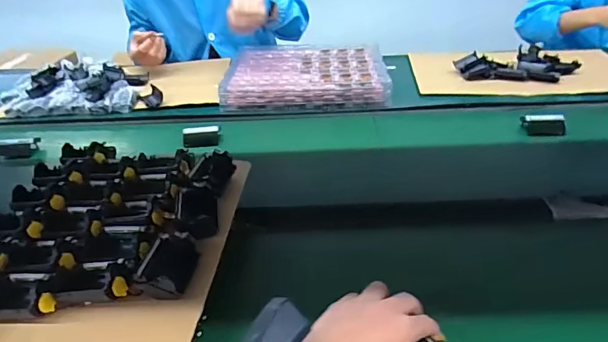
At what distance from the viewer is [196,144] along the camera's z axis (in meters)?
0.823

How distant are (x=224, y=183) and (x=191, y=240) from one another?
11.4 centimetres

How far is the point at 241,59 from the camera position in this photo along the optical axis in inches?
41.53

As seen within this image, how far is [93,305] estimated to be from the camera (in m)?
0.462

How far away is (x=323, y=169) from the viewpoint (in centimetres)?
84.0

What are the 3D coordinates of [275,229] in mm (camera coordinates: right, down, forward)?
(-52, 107, 779)

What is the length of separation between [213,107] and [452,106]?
51.4 cm

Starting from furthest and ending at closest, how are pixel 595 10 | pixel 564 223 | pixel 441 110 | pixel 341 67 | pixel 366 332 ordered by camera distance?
pixel 595 10 → pixel 341 67 → pixel 441 110 → pixel 564 223 → pixel 366 332

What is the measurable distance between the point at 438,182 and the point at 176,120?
1.816 feet

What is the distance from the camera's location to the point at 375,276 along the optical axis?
770 millimetres

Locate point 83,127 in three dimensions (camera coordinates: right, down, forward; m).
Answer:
(-0.459, -0.090, 0.889)

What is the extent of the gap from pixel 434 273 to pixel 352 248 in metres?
0.148

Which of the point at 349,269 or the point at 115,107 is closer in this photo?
the point at 349,269

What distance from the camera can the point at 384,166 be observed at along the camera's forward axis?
828mm

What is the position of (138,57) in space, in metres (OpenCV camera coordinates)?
(-0.401, -0.275, 1.034)

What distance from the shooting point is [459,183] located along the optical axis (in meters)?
0.761

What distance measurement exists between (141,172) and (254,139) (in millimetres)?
292

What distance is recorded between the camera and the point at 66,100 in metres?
0.934

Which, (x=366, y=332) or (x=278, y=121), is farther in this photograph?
(x=278, y=121)

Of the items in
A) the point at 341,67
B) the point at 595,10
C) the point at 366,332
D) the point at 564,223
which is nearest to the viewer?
the point at 366,332

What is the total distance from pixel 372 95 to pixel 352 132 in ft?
0.294

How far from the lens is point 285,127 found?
0.902 meters

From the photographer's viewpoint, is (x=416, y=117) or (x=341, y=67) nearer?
(x=416, y=117)
